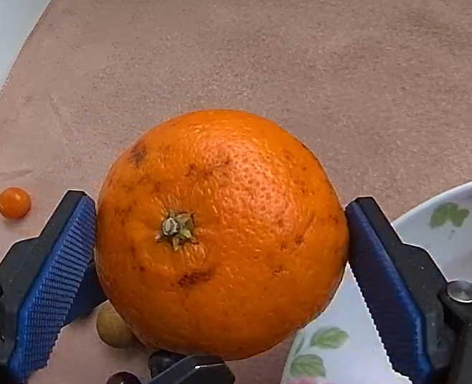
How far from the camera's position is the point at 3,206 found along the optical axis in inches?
12.14

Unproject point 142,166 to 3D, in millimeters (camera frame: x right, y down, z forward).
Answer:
(-23, -6, 109)

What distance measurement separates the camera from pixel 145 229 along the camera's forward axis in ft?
0.337

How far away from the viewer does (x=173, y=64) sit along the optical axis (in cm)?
27.3

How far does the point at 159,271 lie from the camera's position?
3.96 inches

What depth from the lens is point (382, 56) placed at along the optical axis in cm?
20.5

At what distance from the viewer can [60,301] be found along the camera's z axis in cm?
9.1

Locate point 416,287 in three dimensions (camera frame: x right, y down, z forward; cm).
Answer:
(3.5, 2.0, 8.2)

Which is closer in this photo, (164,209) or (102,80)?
(164,209)

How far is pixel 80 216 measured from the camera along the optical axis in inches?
4.14

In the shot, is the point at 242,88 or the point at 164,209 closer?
the point at 164,209

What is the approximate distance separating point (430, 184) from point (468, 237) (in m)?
0.037

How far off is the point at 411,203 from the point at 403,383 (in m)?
0.079

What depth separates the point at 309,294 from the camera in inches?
4.12

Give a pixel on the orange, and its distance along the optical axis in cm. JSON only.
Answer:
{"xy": [220, 234], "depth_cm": 9.8}

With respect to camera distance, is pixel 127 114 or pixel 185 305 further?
pixel 127 114

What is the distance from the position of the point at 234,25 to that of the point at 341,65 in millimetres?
78

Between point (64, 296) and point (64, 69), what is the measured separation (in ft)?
0.937
